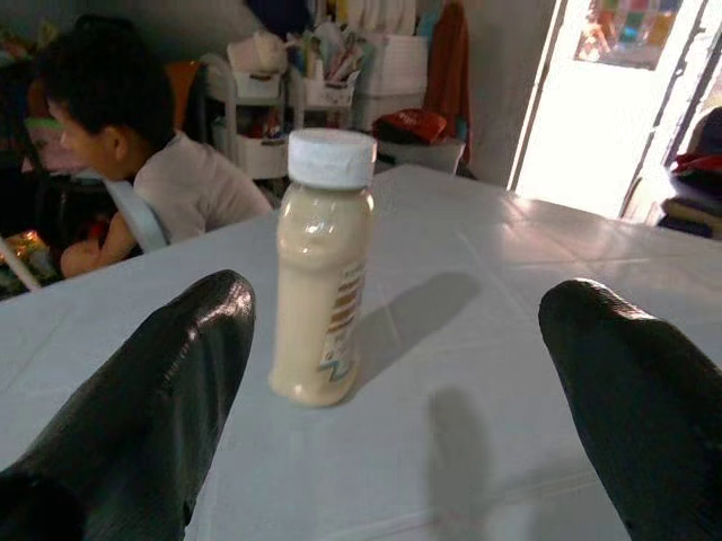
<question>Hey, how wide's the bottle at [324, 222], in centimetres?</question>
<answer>Just about 3.9 cm.</answer>
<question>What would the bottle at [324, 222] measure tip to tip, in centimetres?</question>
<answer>13.9 cm.</answer>
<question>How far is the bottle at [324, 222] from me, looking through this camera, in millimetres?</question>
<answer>I'd estimate 197 mm.</answer>
